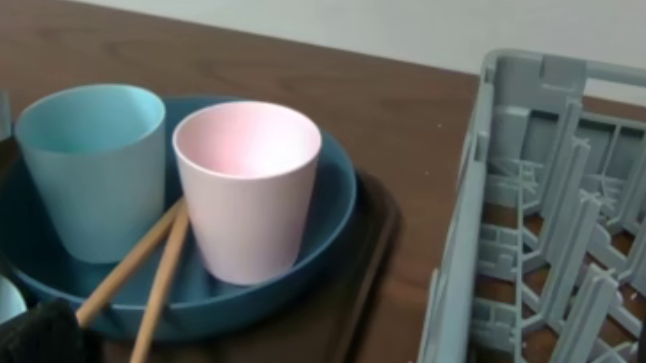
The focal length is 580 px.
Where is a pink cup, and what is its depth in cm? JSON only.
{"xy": [248, 141], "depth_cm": 32.7}
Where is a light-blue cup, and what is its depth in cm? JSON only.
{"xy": [93, 129], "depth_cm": 33.2}
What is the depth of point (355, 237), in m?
0.367
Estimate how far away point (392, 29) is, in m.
0.609
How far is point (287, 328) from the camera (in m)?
0.303
